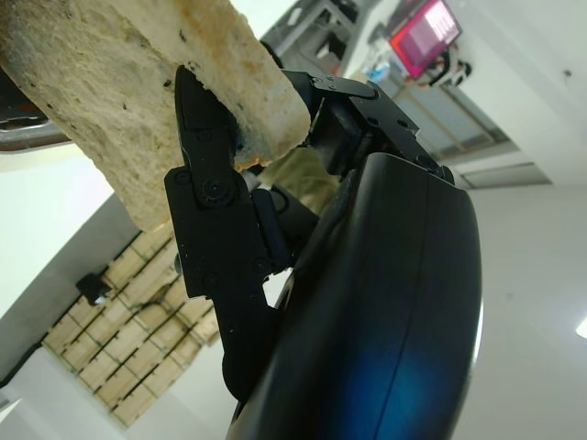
Operator: Quick one: depth of the spot at pixel (142,292) in m? Number only.
Robot: 3.22
Operator: Work out how far the spot at pixel (369,16) is from the spot at pixel (560,138). Report lengths in m. Number only.
Robot: 2.17
Operator: The spot at pixel (44,360) and the spot at pixel (369,16): which is further from the camera?
Robot: spot at pixel (44,360)
Operator: Taking the spot at pixel (560,138) as the closer one, how much farther is the spot at pixel (120,392) in m? Number only.
Robot: 0.96
